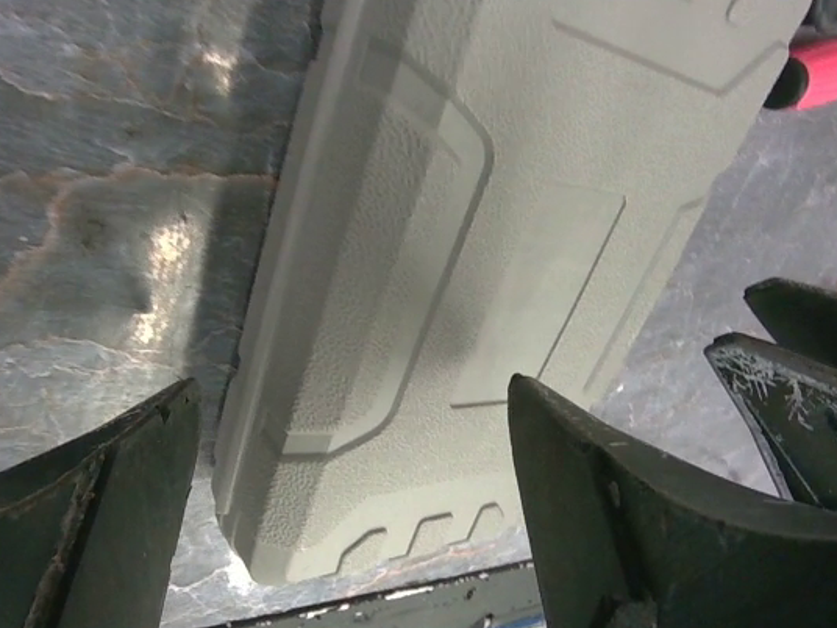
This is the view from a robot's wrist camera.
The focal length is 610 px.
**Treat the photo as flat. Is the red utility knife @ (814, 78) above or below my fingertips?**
In the photo, the red utility knife @ (814, 78) is above the fingertips.

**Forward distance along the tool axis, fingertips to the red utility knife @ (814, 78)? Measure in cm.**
Around 12.0 cm forward.

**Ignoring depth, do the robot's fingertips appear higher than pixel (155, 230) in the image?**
No.

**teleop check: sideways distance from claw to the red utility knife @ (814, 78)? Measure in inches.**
6.4 in to the right, more or less.

